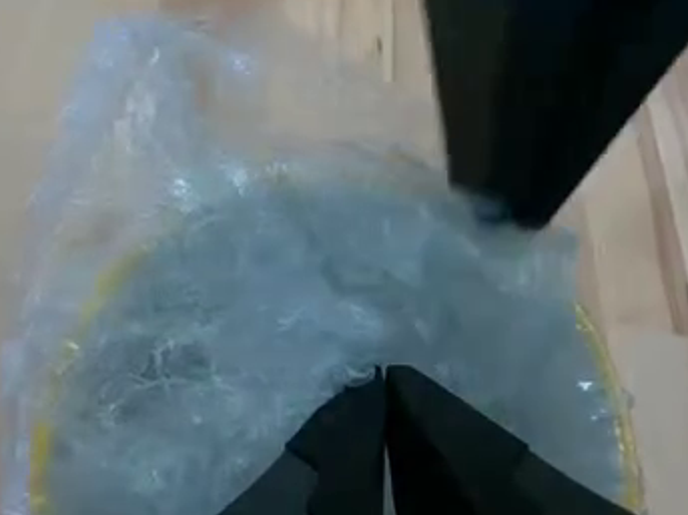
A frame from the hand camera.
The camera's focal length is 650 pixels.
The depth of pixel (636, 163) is 28.7 cm.
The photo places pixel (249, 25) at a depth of 25.6 cm.
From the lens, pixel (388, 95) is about 26.0 cm away.
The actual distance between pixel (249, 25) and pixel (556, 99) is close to 17.7 cm.
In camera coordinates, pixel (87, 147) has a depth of 21.0 cm.
